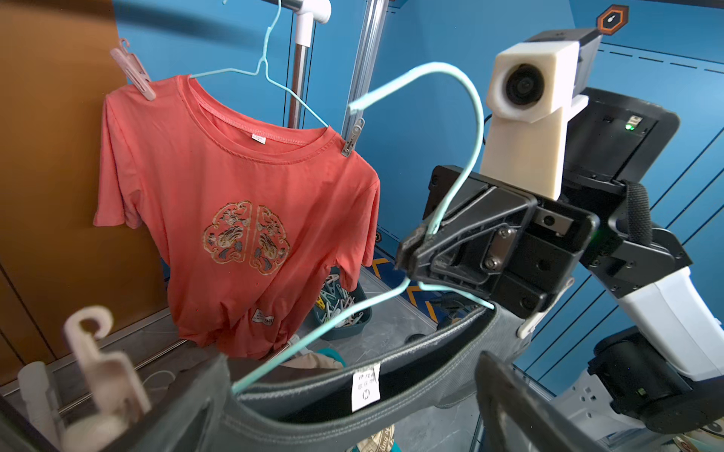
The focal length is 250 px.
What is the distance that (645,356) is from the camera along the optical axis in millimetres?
322

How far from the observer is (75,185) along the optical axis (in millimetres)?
412

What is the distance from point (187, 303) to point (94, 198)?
0.235 metres

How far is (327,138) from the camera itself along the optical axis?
368 millimetres

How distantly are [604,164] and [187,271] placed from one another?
0.587 metres

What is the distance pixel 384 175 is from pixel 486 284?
727 mm

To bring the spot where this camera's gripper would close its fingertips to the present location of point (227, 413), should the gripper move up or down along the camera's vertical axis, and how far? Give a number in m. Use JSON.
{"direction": "down", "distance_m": 0.034}

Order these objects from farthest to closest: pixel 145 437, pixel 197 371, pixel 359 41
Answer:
pixel 359 41 → pixel 197 371 → pixel 145 437

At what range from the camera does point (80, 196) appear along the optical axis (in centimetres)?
42.4

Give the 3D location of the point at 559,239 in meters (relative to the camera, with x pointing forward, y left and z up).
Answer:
(0.147, -0.119, -0.010)

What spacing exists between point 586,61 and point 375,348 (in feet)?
2.313

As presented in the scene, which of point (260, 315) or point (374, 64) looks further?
point (374, 64)

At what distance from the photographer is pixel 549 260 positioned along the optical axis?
14.8 centimetres

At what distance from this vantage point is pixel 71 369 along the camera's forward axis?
50.1cm

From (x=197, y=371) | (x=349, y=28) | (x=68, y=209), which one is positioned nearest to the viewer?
(x=197, y=371)

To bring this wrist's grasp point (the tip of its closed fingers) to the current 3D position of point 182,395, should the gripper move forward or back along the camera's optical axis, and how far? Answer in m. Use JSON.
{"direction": "back", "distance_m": 0.023}

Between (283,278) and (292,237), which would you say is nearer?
(292,237)

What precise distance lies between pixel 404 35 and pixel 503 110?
27.85 inches

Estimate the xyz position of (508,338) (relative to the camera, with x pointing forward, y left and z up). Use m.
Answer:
(0.237, -0.145, -0.103)

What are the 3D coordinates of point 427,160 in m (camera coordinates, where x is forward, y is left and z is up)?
(0.756, -0.219, 0.172)

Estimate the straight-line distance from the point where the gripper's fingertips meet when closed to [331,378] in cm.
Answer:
8.0

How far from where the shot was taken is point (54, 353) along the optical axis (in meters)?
0.512

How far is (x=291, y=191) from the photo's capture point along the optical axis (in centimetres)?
40.4

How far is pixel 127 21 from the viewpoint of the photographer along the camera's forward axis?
375 millimetres

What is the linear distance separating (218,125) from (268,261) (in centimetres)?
22.8

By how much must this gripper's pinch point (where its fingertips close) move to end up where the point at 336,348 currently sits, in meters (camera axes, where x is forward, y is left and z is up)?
(0.575, 0.048, -0.264)

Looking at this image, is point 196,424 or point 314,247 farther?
point 314,247
